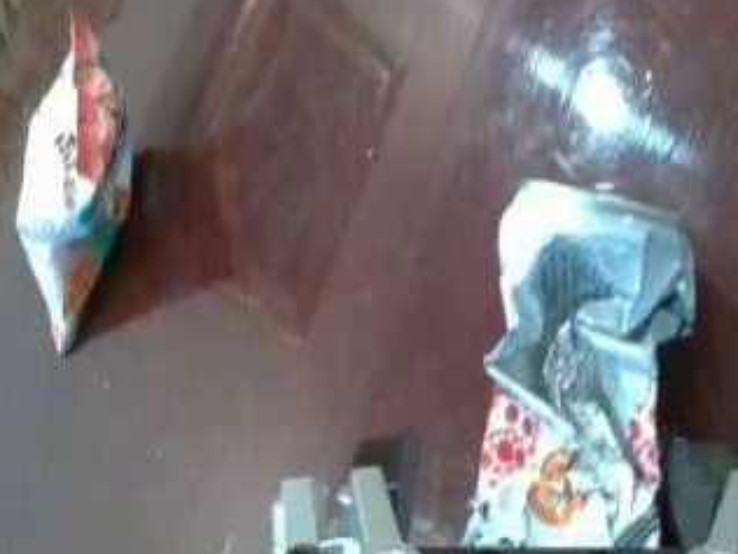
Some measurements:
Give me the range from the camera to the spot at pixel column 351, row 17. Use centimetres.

Approximately 34.3 cm

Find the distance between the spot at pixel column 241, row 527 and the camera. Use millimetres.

Approximately 296 mm

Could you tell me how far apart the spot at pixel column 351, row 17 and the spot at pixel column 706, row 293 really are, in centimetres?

Approximately 19.8 cm

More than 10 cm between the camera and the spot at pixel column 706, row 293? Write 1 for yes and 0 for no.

1

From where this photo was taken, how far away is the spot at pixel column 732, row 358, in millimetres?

Approximately 189 mm

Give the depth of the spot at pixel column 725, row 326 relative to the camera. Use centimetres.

Approximately 19.3 cm

